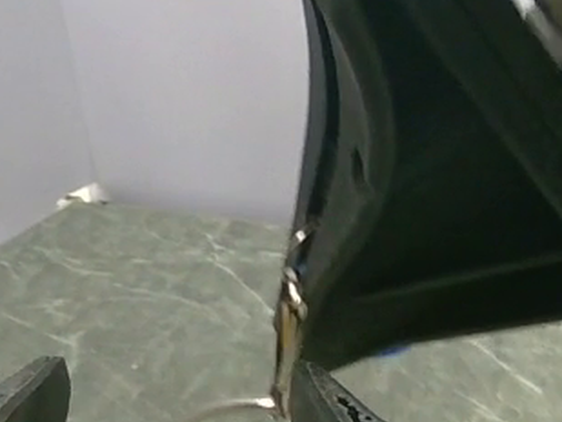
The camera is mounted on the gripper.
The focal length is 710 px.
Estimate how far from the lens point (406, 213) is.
Approximately 13.7 centimeters.
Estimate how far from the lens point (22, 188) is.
Approximately 82.4 centimeters.
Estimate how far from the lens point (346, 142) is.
Approximately 12.5 centimeters.
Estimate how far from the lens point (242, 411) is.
Approximately 49.9 centimeters.
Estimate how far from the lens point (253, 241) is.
Approximately 74.4 centimeters.
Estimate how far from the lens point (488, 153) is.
Approximately 13.0 centimeters.
